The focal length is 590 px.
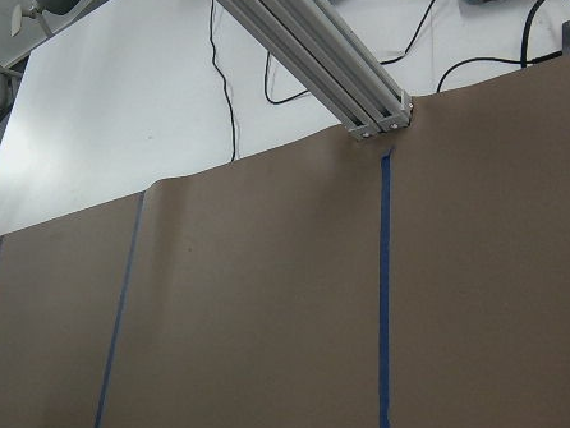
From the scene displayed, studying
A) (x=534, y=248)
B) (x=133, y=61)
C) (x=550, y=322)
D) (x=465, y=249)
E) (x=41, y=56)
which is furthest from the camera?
(x=41, y=56)

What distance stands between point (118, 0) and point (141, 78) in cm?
33.8

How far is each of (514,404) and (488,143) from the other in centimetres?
23.4

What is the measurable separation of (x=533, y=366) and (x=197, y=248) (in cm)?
42.0

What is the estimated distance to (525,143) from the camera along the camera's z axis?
0.537m

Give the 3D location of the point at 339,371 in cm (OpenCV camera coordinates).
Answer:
(5.1, 14.8, 55.6)

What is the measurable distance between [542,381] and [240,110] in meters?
0.660

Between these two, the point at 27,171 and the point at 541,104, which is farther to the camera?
the point at 27,171

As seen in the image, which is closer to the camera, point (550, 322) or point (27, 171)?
point (550, 322)

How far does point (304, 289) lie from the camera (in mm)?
618

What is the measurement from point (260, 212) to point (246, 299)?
0.352 feet

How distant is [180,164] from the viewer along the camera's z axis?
1.020m

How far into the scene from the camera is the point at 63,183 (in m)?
1.249

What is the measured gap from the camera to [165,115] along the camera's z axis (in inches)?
43.62

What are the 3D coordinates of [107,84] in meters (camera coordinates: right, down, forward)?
(-0.392, -0.286, 1.297)

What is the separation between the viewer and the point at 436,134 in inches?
23.46

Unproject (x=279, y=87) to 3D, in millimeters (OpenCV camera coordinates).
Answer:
(-10, -200, 941)

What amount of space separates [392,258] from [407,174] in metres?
0.089

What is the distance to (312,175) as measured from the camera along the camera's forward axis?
2.212ft

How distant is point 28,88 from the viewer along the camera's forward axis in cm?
156.6

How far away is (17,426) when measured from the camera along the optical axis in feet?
2.714

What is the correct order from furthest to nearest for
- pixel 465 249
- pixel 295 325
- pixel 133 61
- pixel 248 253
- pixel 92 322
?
pixel 133 61 → pixel 92 322 → pixel 248 253 → pixel 295 325 → pixel 465 249

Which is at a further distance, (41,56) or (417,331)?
(41,56)
